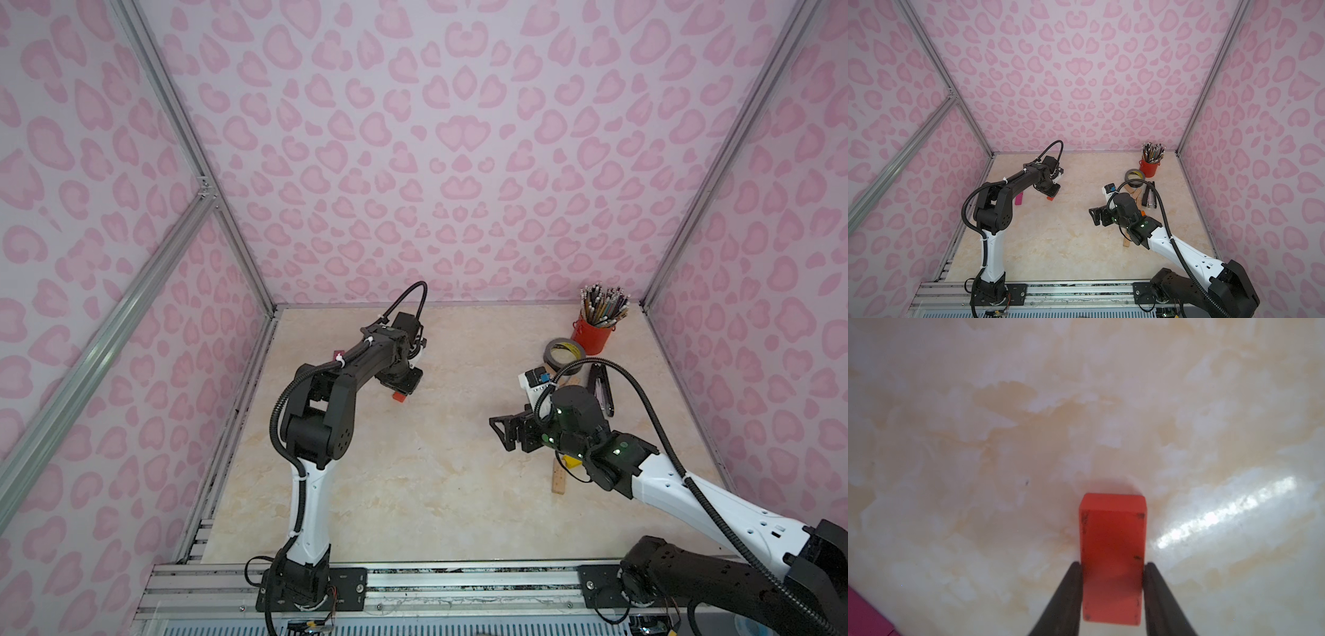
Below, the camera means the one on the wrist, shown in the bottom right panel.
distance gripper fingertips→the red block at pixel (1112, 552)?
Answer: 0.6 in
